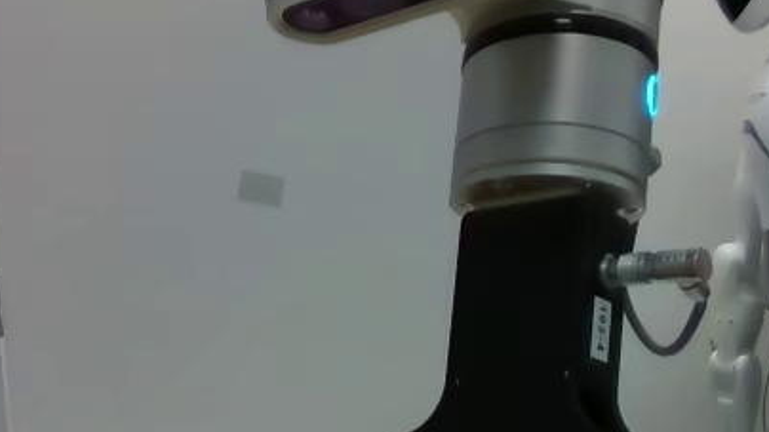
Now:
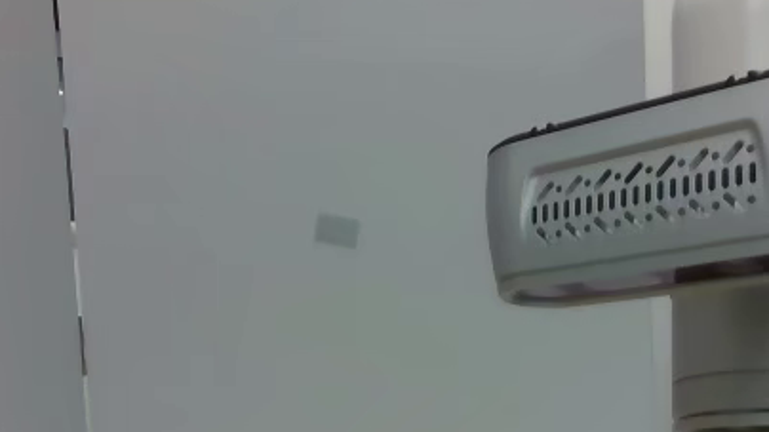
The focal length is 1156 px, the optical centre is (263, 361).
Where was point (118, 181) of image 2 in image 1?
[33, 138]
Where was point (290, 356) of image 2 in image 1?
[214, 319]
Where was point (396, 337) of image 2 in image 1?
[322, 299]
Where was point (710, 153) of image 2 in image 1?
moved
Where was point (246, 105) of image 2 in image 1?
[166, 59]
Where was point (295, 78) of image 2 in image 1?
[216, 32]
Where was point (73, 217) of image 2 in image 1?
out of view
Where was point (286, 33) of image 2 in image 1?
out of view
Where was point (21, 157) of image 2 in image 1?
out of view
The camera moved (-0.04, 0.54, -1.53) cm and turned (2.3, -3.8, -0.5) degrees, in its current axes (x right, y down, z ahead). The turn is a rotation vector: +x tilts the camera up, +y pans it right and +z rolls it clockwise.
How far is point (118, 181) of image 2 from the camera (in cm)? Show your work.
Same point in image 1: (33, 138)
Lens distortion: small
Corrected for the turn = (33, 138) rotated by (-2.3, 3.8, 0.5) degrees = (115, 186)
Disparity in y = 186 - 181 = 5 px, too small to triangulate
Depth ~ 82.6 cm
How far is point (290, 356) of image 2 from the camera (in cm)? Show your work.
Same point in image 1: (214, 319)
Lens distortion: small
Corrected for the turn = (214, 319) rotated by (-2.3, 3.8, 0.5) degrees = (291, 365)
Disparity in y = 365 - 356 = 9 px, too small to triangulate
Depth ~ 80.8 cm
